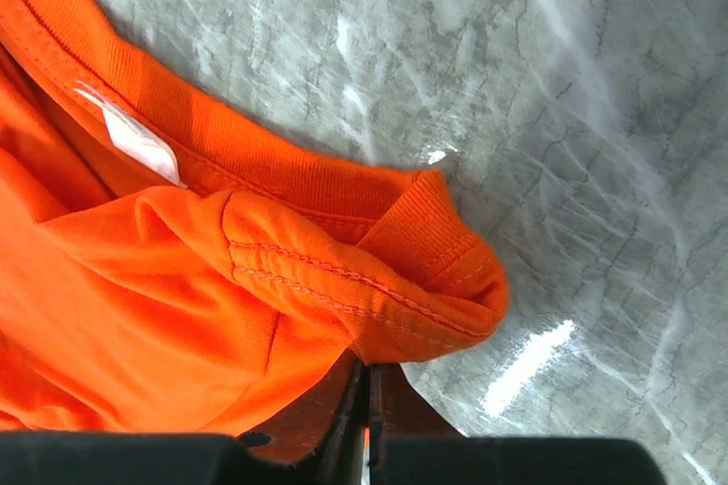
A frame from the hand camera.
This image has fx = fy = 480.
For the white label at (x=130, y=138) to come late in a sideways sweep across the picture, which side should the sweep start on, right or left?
right

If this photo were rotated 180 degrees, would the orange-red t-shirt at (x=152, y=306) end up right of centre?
yes

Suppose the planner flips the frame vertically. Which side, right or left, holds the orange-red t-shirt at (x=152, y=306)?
left

